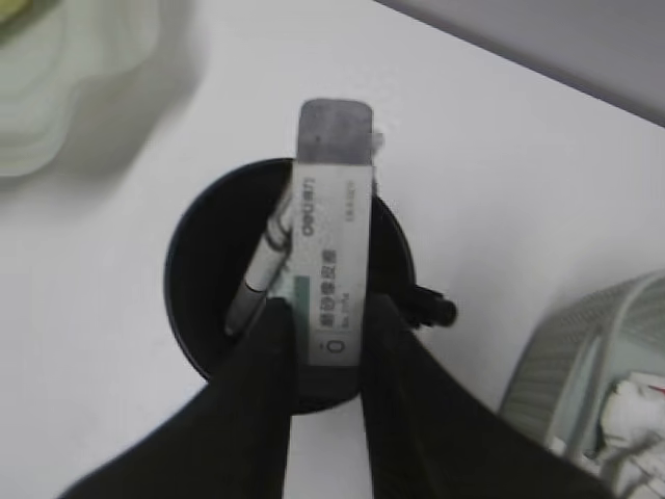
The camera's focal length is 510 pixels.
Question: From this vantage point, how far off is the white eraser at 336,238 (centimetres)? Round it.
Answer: It's roughly 10 centimetres from the lens.

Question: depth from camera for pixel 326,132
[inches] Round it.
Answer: Looks like 4 inches.

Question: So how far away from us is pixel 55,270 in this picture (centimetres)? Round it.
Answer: Roughly 25 centimetres.

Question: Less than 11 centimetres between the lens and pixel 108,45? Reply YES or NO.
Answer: NO.

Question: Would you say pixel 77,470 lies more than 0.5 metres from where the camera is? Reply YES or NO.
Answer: NO.

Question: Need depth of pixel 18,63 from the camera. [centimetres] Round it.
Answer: 27 centimetres.

